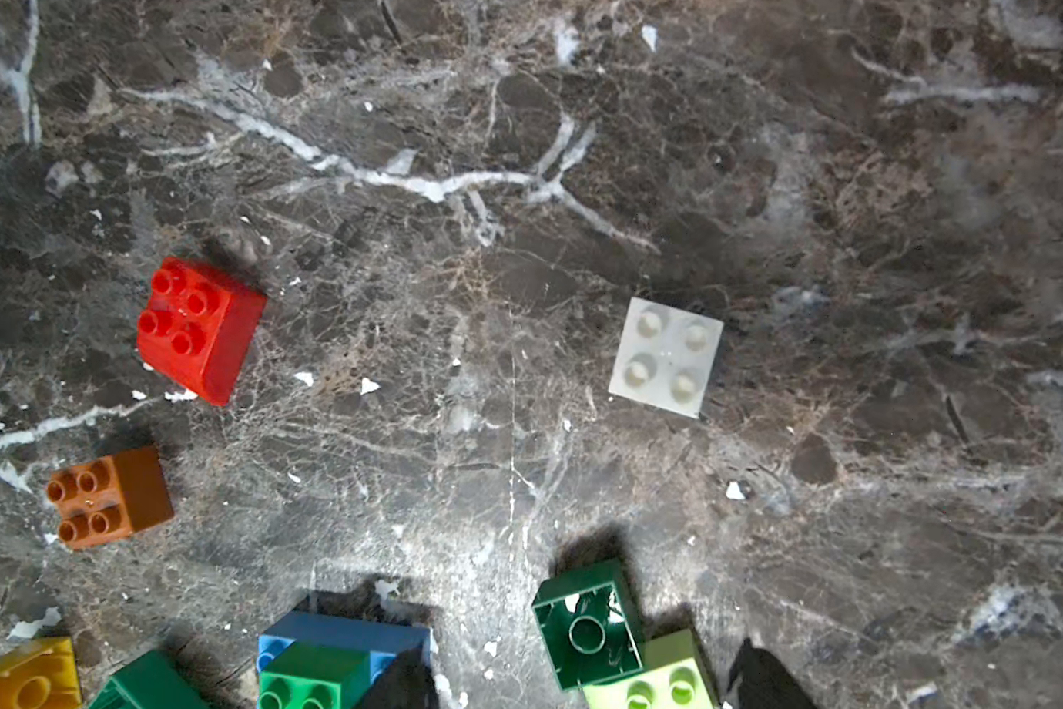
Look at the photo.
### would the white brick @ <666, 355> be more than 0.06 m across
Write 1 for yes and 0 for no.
0

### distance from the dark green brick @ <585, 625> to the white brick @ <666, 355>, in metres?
approximately 0.097 m

